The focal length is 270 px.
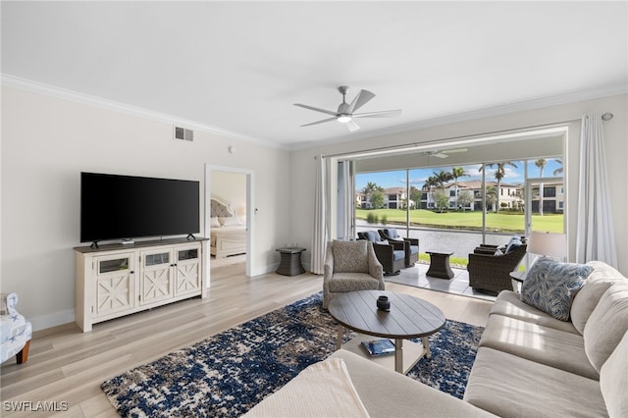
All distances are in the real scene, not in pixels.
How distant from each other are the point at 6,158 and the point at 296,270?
4.27 meters

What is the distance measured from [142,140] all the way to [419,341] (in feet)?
14.1

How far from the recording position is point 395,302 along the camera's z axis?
2594 millimetres

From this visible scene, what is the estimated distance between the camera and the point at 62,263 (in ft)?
10.4

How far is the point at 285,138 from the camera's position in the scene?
5.40m

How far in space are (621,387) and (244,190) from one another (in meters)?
9.04

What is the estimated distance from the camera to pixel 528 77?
111 inches

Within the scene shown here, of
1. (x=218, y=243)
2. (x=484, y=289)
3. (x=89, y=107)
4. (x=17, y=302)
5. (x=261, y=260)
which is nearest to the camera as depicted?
(x=17, y=302)

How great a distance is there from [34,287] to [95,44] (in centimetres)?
266

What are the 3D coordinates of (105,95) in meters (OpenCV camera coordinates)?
(-2.51, -1.36, 3.26)

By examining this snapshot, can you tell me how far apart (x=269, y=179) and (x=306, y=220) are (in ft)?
3.87

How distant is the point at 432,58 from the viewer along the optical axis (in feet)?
8.13

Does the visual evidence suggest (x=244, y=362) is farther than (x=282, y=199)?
No

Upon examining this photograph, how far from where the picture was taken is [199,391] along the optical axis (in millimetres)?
2018

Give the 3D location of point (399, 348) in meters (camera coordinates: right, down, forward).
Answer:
(0.65, 1.06, 2.05)

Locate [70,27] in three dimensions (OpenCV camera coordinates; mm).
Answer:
(-1851, -1375, 2057)

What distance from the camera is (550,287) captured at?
2379mm

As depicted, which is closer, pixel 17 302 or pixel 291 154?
pixel 17 302

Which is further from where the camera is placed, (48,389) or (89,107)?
(89,107)

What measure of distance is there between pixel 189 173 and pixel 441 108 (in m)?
3.86

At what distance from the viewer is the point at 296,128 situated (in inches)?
183

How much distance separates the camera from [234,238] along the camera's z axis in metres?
7.30

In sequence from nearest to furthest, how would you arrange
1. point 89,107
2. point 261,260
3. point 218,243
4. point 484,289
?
point 89,107
point 484,289
point 261,260
point 218,243
